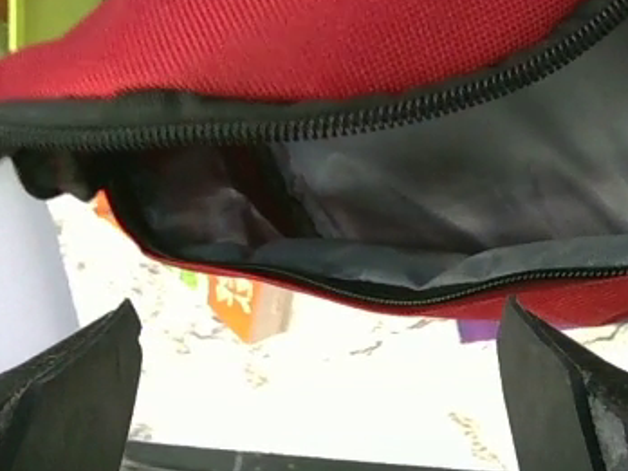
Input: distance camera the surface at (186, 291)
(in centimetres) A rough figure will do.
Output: Maybe 55 centimeters.
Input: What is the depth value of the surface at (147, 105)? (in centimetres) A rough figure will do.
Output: 15 centimeters or so.
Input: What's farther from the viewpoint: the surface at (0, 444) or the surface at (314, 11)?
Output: The surface at (314, 11) is more distant.
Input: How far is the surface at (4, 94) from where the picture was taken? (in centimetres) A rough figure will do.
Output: It's about 17 centimeters away.
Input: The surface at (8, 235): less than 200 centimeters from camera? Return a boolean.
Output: true
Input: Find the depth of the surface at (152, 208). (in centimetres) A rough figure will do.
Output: Maybe 25 centimeters.
